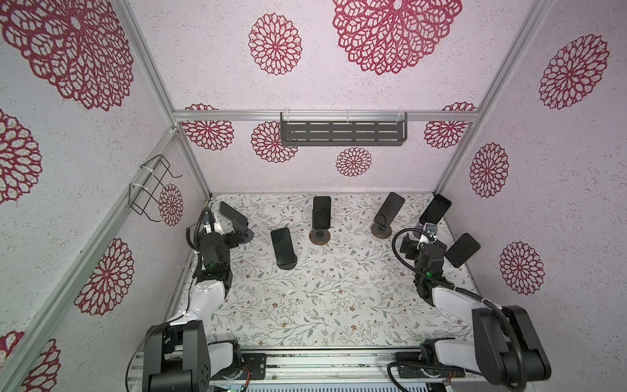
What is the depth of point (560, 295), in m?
0.67
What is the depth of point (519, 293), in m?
0.80
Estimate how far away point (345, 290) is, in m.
0.92
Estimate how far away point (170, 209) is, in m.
0.97
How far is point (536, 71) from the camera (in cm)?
73.6
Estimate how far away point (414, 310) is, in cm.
87.2
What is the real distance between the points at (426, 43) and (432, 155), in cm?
47.5
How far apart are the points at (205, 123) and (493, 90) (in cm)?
108.9
